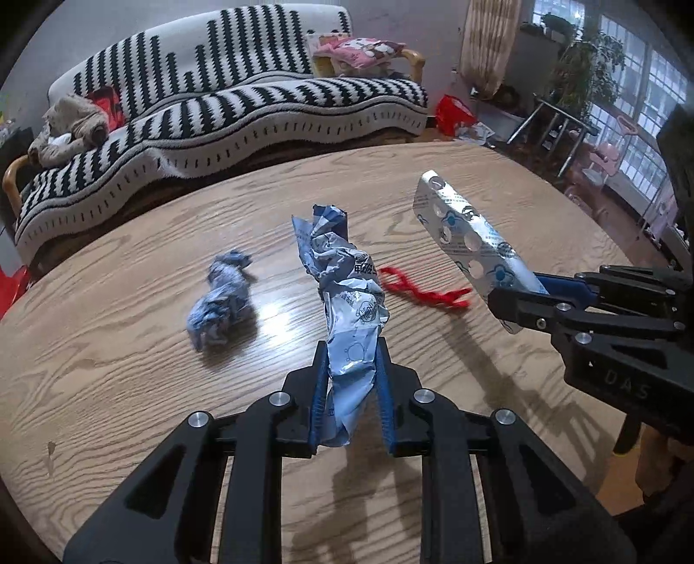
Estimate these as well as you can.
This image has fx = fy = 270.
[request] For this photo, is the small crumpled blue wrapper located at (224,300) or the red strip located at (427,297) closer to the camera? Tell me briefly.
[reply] Closer: the small crumpled blue wrapper
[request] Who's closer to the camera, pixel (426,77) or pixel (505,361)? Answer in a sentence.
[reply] It looks like pixel (505,361) is nearer.
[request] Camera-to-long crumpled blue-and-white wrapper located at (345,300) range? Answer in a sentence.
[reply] It's 12.4 centimeters away.
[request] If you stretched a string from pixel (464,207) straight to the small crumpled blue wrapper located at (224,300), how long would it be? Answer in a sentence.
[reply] My estimate is 16.6 centimeters.
